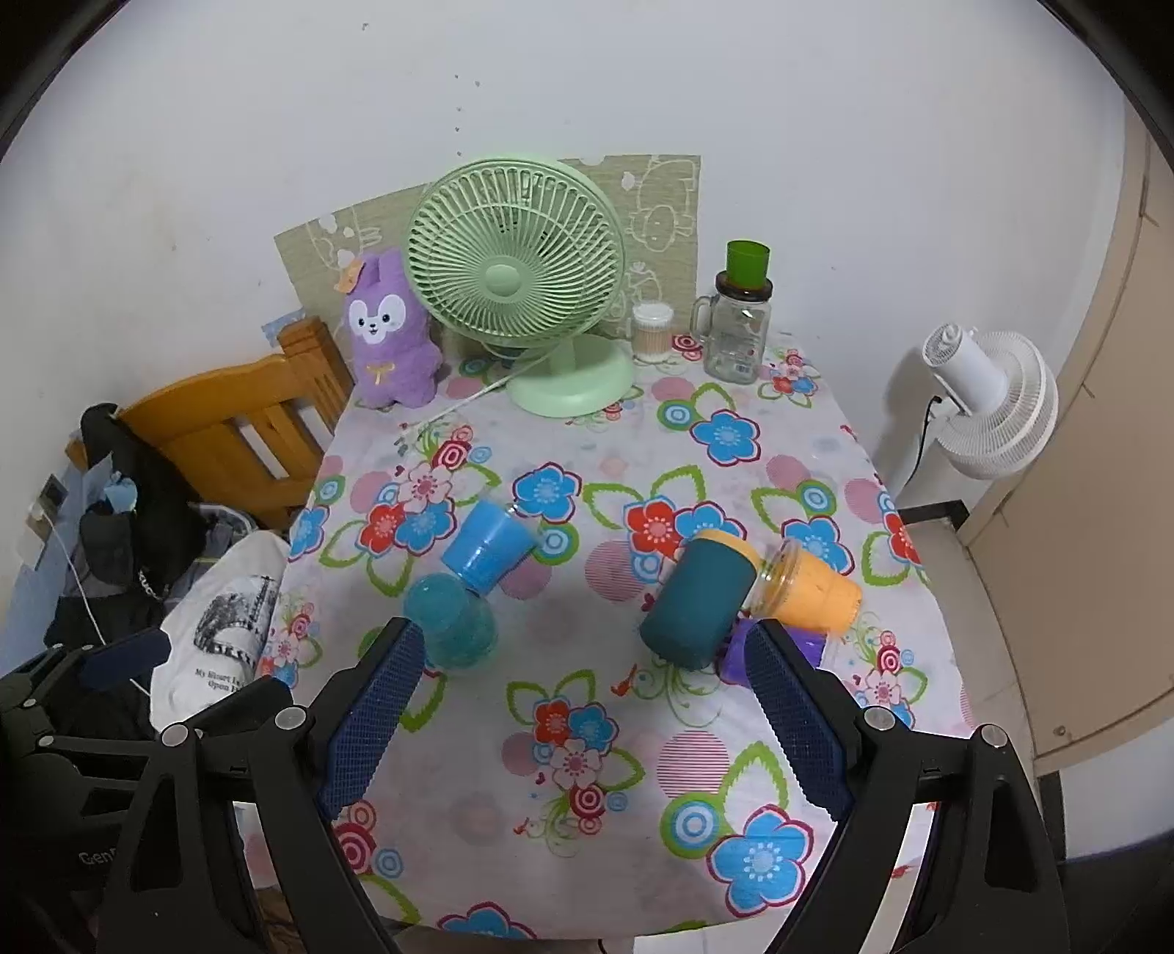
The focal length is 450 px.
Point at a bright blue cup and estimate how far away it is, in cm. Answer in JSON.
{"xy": [495, 538], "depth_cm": 38.6}
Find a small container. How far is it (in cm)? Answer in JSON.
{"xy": [650, 316], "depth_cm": 56.3}
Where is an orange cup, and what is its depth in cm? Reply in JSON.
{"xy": [800, 591], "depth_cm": 31.9}
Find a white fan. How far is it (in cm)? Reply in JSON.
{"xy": [960, 359], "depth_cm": 49.7}
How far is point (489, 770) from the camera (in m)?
0.315
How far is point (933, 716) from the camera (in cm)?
28.5
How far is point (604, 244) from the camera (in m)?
0.356
